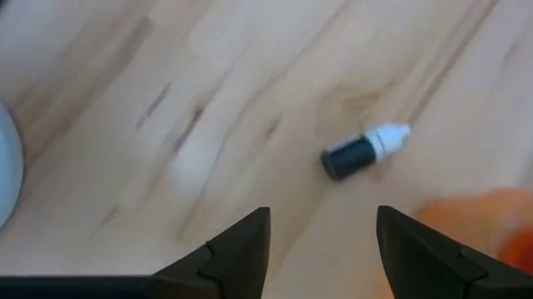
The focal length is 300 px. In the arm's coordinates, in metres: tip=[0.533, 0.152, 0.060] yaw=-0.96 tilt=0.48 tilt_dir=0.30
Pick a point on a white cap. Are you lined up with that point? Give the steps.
White cap: at (386, 137)
Going straight down, the gripper lands at: (302, 215)
Error right in the picture ~ 0.040 m
Error up in the picture ~ 0.040 m
Picture right, in the arm's axes = (cos(yaw), sin(yaw)) = (cos(-0.96), sin(-0.96)) = (0.574, -0.819)
Picture up, in the arm's axes = (-sin(yaw), cos(yaw)) = (0.819, 0.574)
Move = error right * picture right + error up * picture up = 0.040 * (0.574, -0.819) + 0.040 * (0.819, 0.574) = (0.056, -0.010) m
Goal = tip + move = (0.533, 0.152) + (0.056, -0.010) = (0.589, 0.142) m
Length of the move = sqrt(0.056**2 + (-0.010)**2) = 0.057 m
Lined up (within 0.02 m)? 0.057 >= 0.02, so no
